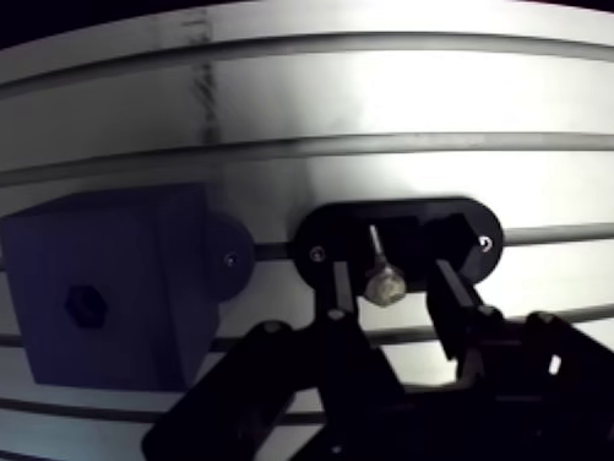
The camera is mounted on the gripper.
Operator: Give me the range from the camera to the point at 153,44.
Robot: 210mm
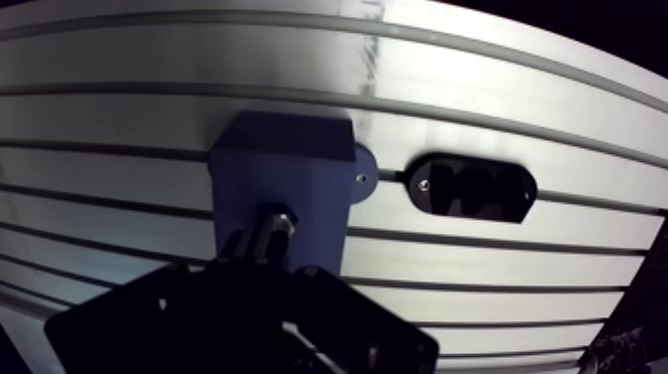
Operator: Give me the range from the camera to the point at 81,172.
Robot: 271mm
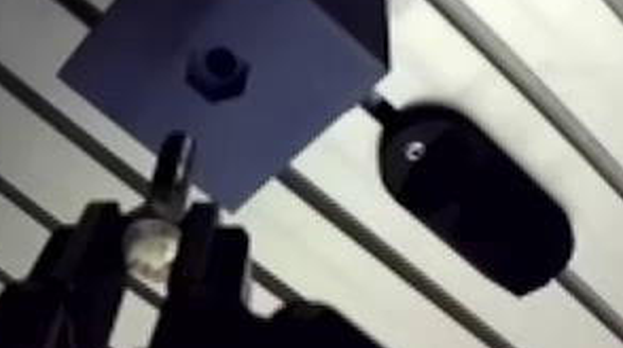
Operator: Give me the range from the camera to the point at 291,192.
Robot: 350mm
